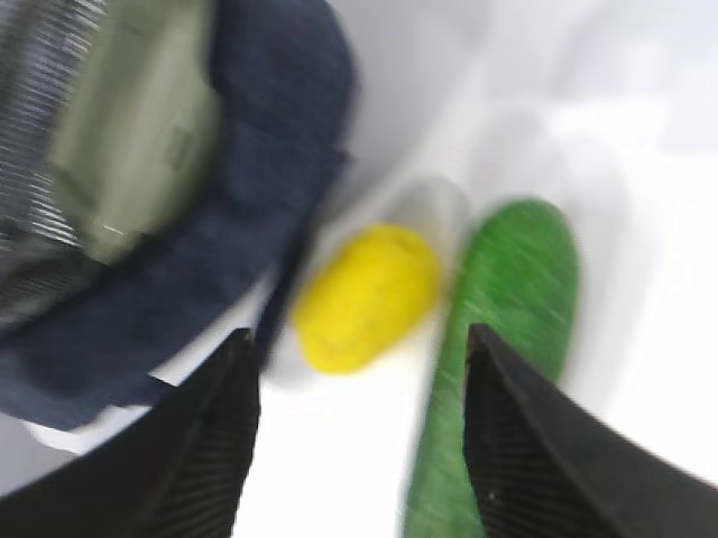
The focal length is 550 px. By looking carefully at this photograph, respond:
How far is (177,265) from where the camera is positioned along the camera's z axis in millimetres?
272

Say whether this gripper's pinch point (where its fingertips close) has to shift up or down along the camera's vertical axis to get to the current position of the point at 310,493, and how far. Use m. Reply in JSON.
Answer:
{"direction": "down", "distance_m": 0.153}

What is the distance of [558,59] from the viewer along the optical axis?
29.3cm

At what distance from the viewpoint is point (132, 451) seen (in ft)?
0.242

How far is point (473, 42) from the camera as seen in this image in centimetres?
35.8

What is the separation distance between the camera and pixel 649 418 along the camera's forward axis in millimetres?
211

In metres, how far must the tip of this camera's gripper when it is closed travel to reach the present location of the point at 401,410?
0.230

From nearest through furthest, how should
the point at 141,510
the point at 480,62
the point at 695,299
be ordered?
the point at 141,510
the point at 695,299
the point at 480,62

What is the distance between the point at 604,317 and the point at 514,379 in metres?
0.164

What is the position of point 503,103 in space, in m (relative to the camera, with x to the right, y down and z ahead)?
(0.082, -0.084, 0.321)

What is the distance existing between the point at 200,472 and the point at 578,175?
23.4 centimetres

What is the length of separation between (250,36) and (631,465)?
0.236 meters

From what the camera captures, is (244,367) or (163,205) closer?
(244,367)

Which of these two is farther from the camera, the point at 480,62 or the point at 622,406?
the point at 480,62

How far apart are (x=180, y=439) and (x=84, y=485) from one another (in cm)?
1.3

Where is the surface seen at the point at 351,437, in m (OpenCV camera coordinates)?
(-0.007, 0.129, 0.375)

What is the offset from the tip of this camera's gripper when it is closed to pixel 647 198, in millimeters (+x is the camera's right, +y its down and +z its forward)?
(120, -46, 110)

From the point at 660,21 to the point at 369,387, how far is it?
26.2 centimetres

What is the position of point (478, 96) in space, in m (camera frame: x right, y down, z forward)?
(0.072, -0.094, 0.342)

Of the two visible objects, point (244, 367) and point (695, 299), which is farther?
point (695, 299)

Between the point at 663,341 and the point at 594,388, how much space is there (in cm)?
3.6

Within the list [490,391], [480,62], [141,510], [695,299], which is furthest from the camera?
[480,62]

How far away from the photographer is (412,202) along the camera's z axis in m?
0.374

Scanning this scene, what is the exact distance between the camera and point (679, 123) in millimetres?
227

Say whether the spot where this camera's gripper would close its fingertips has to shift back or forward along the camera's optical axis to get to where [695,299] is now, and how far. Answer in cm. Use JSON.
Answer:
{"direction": "forward", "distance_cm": 8.6}

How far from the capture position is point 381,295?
26.5 centimetres

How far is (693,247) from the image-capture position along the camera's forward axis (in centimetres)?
21.1
